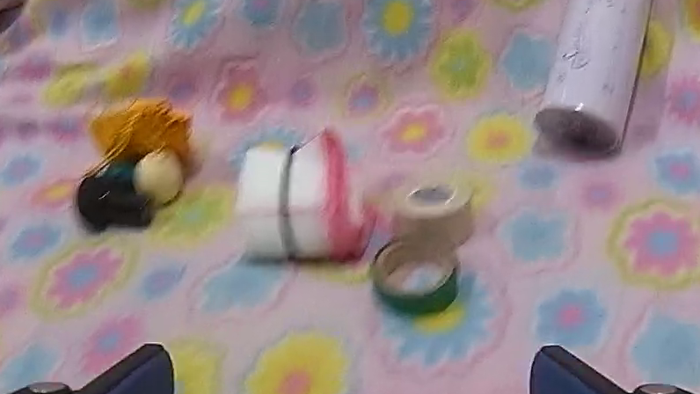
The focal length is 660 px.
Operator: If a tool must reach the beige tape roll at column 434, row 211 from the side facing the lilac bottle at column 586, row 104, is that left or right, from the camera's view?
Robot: right
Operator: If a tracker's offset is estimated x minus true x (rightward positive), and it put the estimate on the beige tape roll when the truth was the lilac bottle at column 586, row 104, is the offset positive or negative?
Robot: negative
